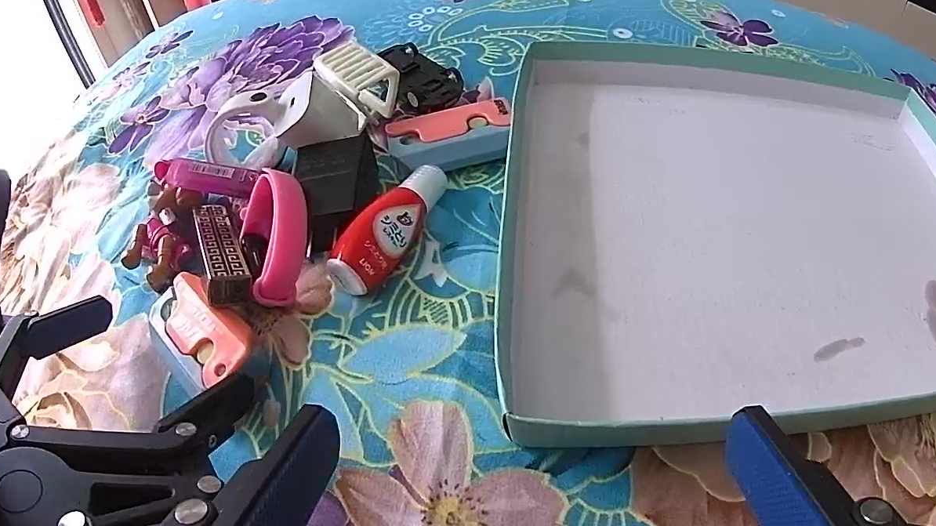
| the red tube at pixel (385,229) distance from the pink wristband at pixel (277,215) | 48 millimeters |
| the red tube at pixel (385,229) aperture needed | 26 millimeters |
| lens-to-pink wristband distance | 182 millimeters |
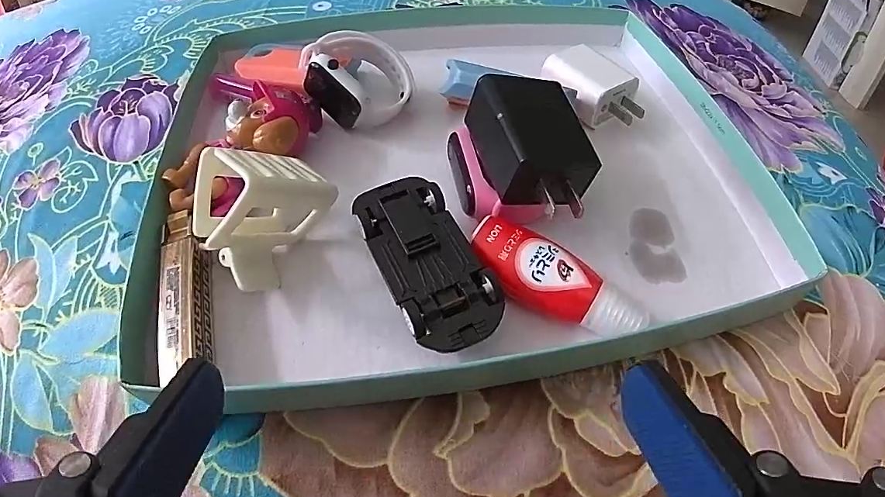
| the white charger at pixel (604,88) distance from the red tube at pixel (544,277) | 123 millimeters |
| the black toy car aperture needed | 34 millimeters |
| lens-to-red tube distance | 171 millimeters |
